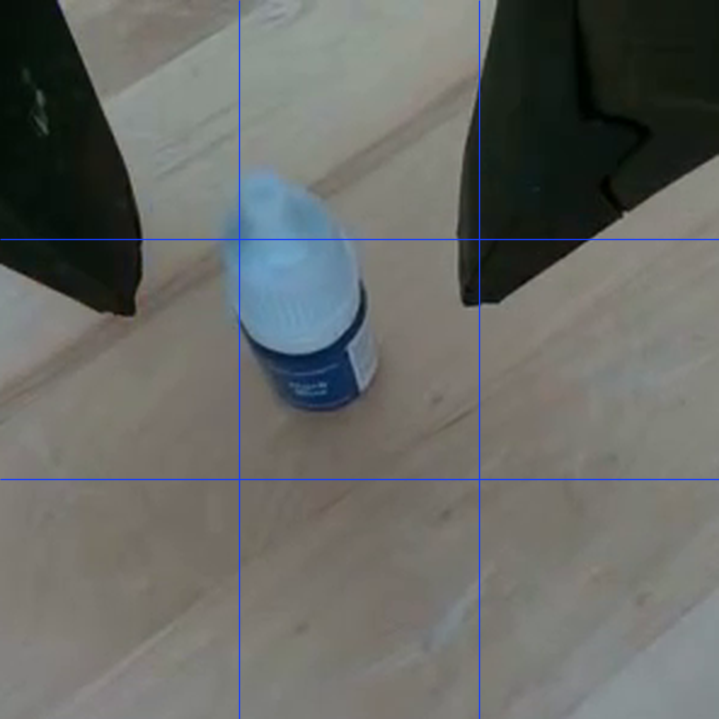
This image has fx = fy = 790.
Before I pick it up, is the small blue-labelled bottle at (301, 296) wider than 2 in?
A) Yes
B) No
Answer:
B) No
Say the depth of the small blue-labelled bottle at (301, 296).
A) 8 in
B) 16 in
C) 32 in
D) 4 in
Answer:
D) 4 in
